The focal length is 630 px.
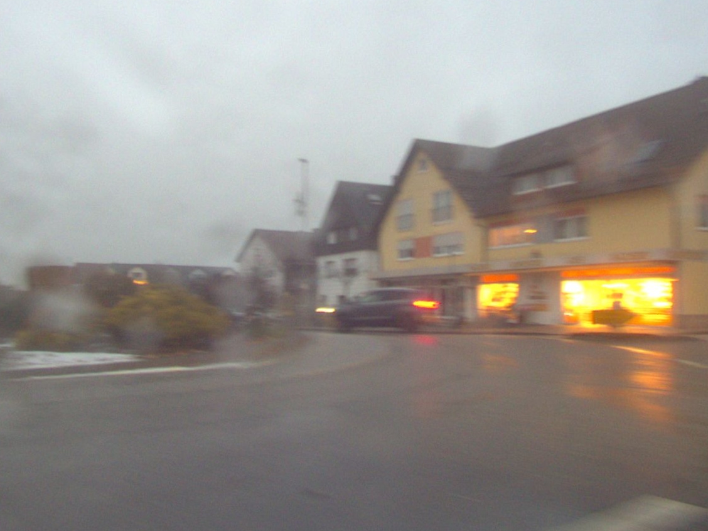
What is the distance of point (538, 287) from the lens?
3491 centimetres

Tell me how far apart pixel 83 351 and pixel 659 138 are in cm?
2915

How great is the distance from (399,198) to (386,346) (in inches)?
1245

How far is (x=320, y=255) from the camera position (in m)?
58.7

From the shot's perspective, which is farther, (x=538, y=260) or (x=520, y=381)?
(x=538, y=260)

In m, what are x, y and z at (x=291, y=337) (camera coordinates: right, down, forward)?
(-1.56, 1.75, 15.53)

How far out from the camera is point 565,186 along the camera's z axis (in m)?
34.0

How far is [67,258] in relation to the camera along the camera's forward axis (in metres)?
15.5

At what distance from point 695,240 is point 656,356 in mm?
11051

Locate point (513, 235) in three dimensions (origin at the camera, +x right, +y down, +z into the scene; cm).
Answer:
(894, -165, 3725)

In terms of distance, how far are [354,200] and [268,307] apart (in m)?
42.5

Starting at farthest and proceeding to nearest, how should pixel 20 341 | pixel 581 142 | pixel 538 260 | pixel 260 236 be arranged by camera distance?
pixel 260 236, pixel 581 142, pixel 538 260, pixel 20 341

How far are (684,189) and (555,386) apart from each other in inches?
876

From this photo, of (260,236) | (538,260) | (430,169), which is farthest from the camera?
(260,236)

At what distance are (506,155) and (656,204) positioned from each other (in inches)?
624

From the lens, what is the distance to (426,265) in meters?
43.4

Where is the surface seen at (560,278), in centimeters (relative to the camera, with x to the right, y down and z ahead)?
(1039, 69, 3360)

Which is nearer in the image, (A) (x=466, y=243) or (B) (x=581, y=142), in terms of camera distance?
(B) (x=581, y=142)

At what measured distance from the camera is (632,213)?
3027cm

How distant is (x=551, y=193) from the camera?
34.4m

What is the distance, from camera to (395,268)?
46.6m

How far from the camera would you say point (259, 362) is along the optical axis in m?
11.4

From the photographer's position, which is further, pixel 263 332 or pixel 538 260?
pixel 538 260
